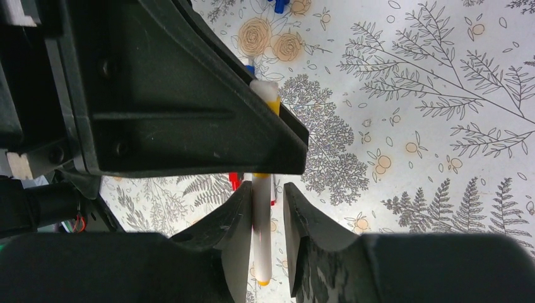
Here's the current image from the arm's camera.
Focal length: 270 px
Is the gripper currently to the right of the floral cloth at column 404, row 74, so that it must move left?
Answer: no
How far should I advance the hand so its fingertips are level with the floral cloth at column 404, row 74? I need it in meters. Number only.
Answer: 0.112
